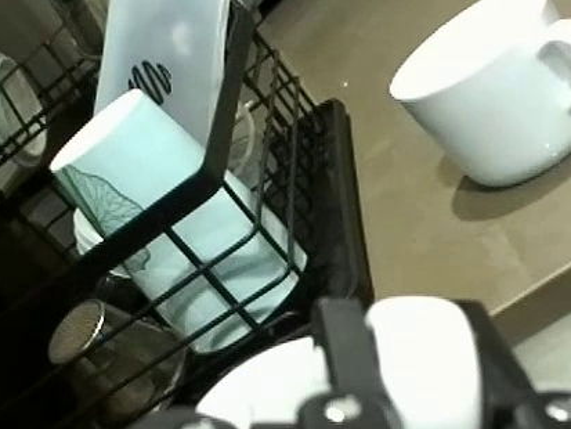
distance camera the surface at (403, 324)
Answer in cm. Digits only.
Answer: 15.5
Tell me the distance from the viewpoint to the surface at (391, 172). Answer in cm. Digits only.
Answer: 66.6
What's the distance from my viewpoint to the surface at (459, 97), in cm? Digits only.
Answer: 50.4
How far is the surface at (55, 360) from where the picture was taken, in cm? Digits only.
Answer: 56.4
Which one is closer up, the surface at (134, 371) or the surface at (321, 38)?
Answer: surface at (134, 371)
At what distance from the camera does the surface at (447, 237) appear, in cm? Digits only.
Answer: 54.1
